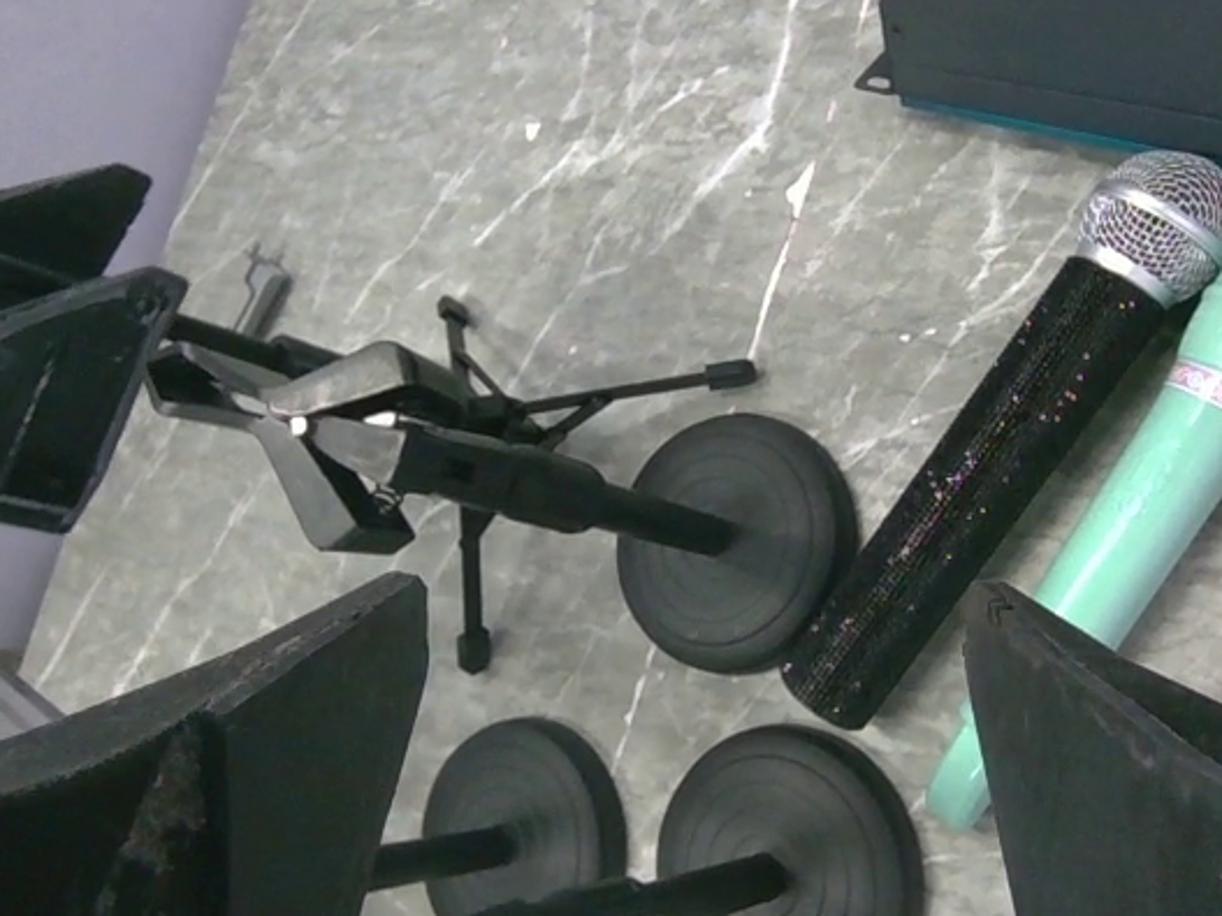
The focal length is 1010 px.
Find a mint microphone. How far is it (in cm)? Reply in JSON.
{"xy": [1193, 444], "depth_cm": 31.7}
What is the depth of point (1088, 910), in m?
0.097
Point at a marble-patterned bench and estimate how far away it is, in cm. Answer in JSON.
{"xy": [611, 131], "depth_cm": 51.7}
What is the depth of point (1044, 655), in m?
0.111
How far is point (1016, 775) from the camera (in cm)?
12.1
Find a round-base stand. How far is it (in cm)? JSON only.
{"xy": [752, 534], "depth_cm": 41.1}
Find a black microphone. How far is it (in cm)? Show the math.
Location: (1028, 434)
Opposite edges: (796, 696), (1209, 162)
Size in pixels = sqrt((1209 - 796)^2 + (696 - 162)^2) = 675 px
True size: about 22.8 cm
Depth = focal length * true size / size in pixels = 1010 * 22.8 / 675 = 34.1 cm
